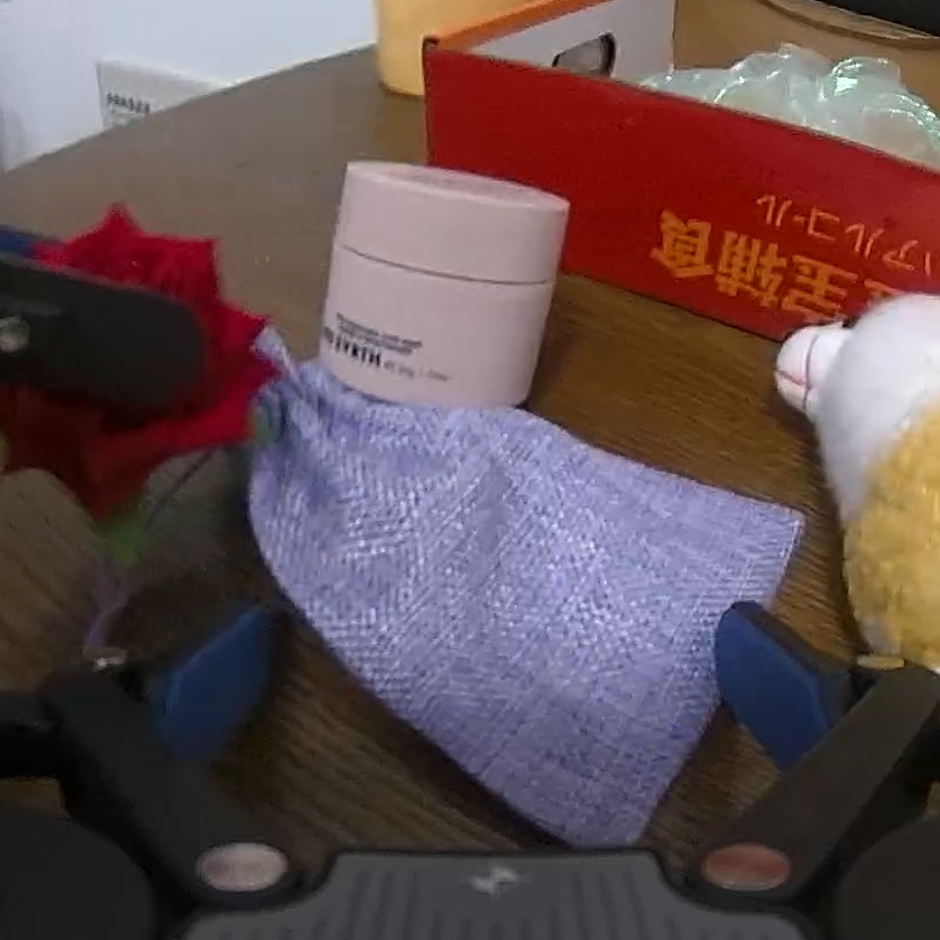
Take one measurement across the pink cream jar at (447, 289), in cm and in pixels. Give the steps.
Real size ≈ 5.2 cm
Edge pixels: (331, 270), (548, 307)
Size in pixels = √((548 - 331)² + (307 - 270)²) = 220 px
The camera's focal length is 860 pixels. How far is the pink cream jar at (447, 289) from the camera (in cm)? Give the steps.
Depth = focal length · real size / size in pixels = 860 · 5.2 / 220 = 20.3 cm
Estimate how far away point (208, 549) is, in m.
0.18
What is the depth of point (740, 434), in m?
0.22
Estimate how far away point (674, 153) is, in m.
0.24
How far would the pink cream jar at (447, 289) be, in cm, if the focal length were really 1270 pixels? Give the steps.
Depth = focal length · real size / size in pixels = 1270 · 5.2 / 220 = 30.0 cm
